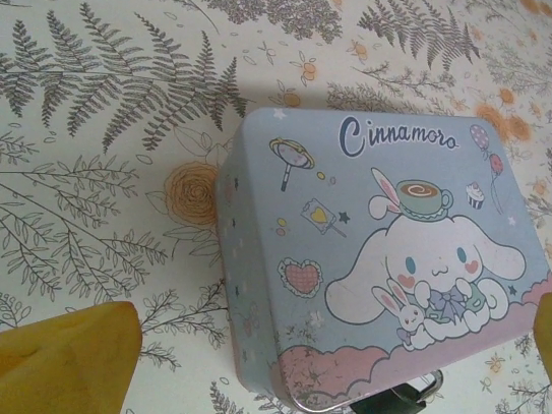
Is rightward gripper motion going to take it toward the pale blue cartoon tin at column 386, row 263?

Yes

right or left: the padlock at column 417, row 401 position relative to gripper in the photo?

Right

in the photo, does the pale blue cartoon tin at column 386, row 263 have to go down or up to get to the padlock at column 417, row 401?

Down

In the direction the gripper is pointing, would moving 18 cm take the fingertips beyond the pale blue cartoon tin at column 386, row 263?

Yes

